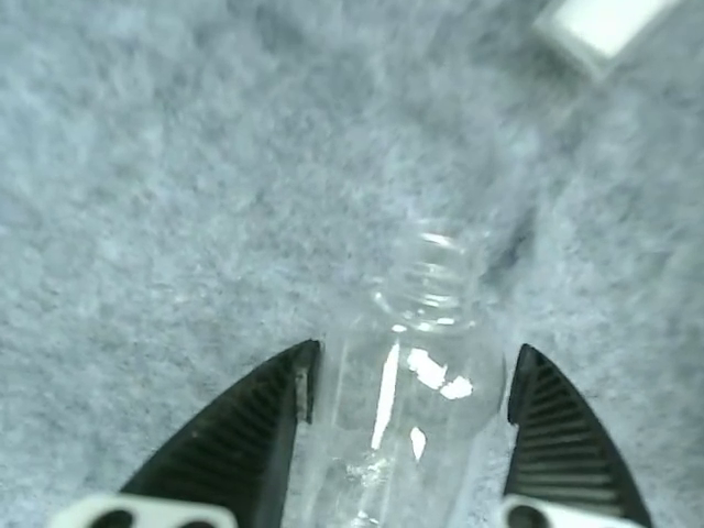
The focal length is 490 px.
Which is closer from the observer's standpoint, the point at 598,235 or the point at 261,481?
the point at 261,481

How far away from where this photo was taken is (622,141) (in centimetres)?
11.1

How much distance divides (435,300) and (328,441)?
5.1 cm

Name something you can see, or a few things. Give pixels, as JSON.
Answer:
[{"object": "clear bottle", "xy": [411, 407]}]

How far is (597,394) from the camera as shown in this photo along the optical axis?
0.136 meters

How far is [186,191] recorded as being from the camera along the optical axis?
118 millimetres

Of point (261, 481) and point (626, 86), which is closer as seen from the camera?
point (261, 481)

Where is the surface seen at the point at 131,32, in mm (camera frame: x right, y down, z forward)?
(-49, -49, 105)

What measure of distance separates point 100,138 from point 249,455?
0.078 metres

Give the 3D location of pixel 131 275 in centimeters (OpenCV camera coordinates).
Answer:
(-5.9, 0.3, 12.7)

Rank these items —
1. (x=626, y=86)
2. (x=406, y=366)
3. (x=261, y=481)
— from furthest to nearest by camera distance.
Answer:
(x=406, y=366) > (x=626, y=86) > (x=261, y=481)

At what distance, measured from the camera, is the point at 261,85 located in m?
0.108

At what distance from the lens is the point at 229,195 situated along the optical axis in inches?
4.64

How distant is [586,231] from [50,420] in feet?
0.518

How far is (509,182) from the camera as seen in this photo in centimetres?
11.5

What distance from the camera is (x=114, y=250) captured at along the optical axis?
0.124 m

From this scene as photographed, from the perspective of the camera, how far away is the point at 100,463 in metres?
0.152
